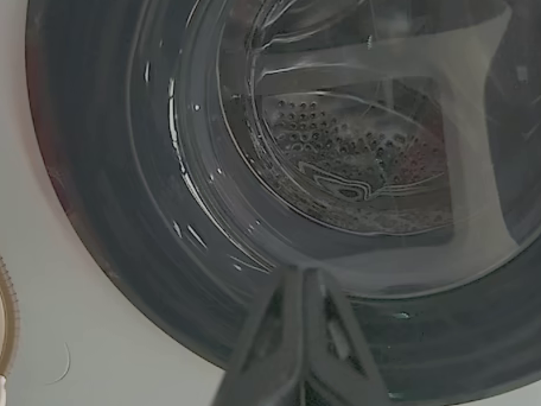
distance from camera to the spot at x=470, y=330?
0.430 metres.
The spot at x=216, y=178 is how far from the spot at x=301, y=230?
0.082 metres.
I want to know how far the spot at x=469, y=208 is from the camera.
0.426 metres.
What's the z-distance of the spot at x=316, y=204 from the camera?
0.470 metres.
